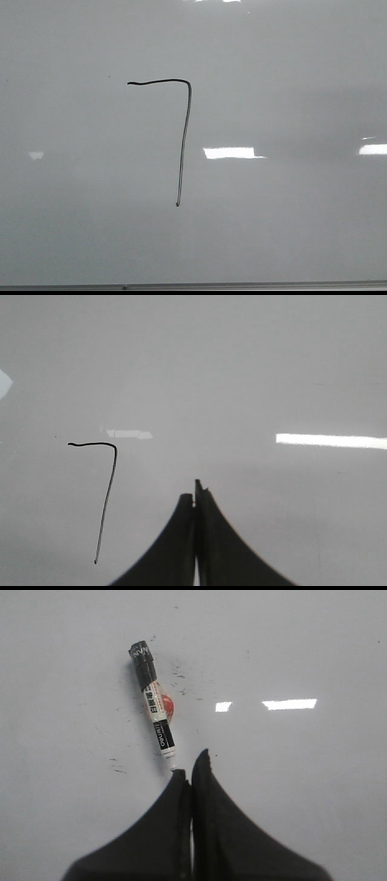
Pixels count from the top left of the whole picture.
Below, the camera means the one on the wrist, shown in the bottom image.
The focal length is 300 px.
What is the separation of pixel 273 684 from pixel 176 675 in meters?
0.103

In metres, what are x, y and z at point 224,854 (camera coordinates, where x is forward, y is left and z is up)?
(0.064, -0.007, -0.028)

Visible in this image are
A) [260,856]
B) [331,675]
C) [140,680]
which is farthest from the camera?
[331,675]

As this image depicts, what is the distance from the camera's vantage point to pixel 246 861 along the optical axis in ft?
0.201

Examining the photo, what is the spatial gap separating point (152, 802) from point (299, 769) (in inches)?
6.16

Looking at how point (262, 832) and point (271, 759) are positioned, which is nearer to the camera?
point (262, 832)

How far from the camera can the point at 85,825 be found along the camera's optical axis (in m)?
0.311

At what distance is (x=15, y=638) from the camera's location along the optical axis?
1.057 feet

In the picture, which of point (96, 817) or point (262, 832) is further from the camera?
point (96, 817)

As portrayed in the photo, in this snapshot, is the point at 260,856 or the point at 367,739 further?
the point at 367,739

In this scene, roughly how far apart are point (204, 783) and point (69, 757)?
254 mm

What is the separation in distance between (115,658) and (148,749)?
10.3cm

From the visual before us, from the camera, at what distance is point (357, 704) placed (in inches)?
12.17

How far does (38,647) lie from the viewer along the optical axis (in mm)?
322

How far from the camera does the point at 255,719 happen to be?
0.313 meters

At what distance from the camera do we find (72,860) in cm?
30.8

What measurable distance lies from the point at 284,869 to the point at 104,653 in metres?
0.304

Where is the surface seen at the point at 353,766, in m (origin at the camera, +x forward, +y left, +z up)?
(0.304, -0.161, -0.045)

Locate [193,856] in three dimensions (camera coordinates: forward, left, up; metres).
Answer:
(0.111, 0.000, -0.050)

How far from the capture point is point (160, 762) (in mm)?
314

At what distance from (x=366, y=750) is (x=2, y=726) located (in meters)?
0.380

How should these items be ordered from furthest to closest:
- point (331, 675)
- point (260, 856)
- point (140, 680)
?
point (331, 675) > point (140, 680) > point (260, 856)

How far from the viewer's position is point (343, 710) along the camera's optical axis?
1.015ft
